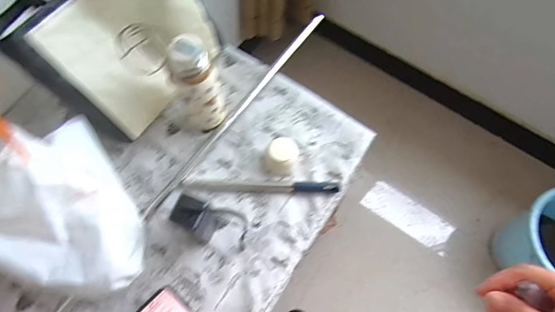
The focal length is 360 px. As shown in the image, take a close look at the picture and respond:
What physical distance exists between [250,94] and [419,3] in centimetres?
99.9

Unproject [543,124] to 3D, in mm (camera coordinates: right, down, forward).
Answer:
(974, -117, 1326)

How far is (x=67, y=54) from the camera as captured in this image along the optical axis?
22.94 inches

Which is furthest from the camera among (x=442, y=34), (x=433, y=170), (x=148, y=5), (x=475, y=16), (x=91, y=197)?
(x=433, y=170)

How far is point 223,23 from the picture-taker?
1.36 metres

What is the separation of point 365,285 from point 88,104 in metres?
1.05

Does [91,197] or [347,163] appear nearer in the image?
[91,197]

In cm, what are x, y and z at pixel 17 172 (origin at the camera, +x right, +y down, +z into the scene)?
(-32.4, 2.1, 45.8)

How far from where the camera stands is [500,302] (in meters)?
0.32

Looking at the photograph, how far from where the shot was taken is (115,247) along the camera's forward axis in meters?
0.58

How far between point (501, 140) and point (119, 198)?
1446mm

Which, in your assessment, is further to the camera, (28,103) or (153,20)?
(28,103)

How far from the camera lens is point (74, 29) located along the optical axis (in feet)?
1.89

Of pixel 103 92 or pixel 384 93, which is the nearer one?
pixel 103 92

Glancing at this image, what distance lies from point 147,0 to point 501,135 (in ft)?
4.62

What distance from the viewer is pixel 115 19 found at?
0.61 meters

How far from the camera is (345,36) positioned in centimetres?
163.1

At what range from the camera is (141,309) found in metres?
0.62

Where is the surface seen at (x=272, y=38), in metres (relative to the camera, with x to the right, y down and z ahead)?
(-0.018, -0.446, 1.394)

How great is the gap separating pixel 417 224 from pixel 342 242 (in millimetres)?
301

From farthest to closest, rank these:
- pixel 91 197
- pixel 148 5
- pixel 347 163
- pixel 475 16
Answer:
pixel 475 16 > pixel 347 163 > pixel 148 5 > pixel 91 197

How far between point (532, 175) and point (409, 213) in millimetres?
516

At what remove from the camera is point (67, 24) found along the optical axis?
1.860 ft
